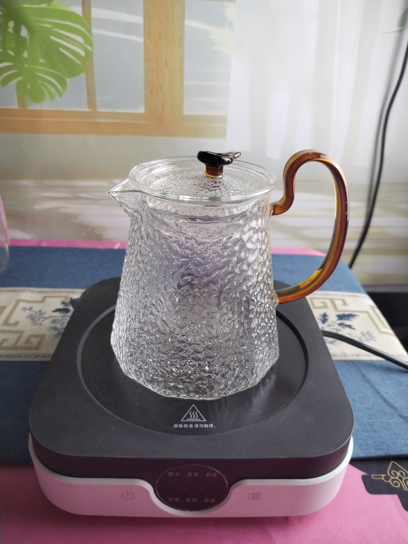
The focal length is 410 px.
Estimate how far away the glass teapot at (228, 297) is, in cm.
27.8
